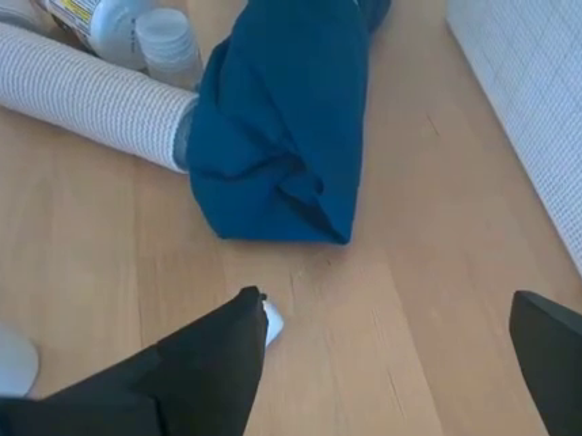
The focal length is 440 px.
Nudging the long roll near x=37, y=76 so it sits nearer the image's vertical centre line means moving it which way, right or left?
right

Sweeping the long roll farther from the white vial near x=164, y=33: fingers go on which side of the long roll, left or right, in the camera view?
right

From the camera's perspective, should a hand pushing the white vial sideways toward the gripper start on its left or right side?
left

